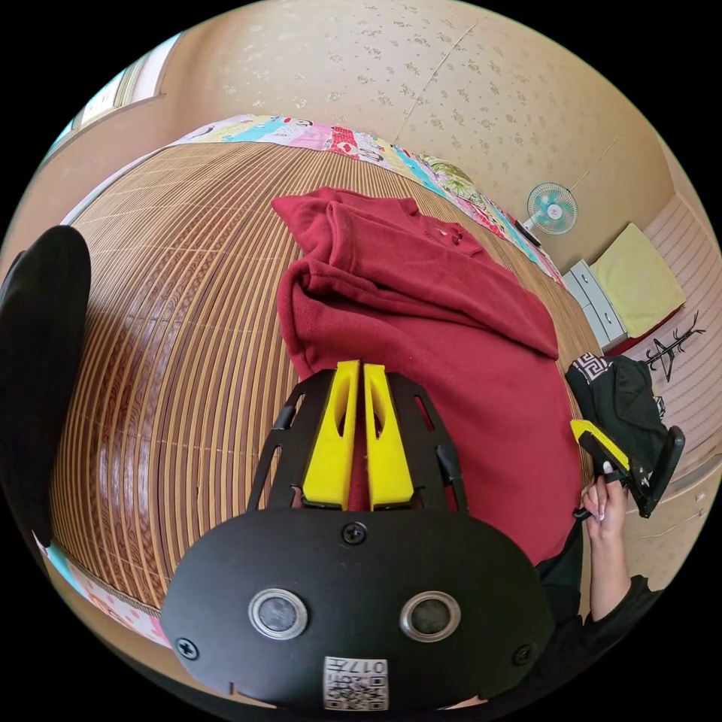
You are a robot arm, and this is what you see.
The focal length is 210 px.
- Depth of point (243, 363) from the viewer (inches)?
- around 6.1 inches
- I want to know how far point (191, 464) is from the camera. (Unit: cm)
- around 11.0 centimeters
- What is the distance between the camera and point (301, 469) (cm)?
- around 6.8 centimeters
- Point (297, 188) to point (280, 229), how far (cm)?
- around 16.3 centimeters
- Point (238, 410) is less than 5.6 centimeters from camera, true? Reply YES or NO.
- NO
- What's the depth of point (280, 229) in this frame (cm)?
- around 23.2 centimeters
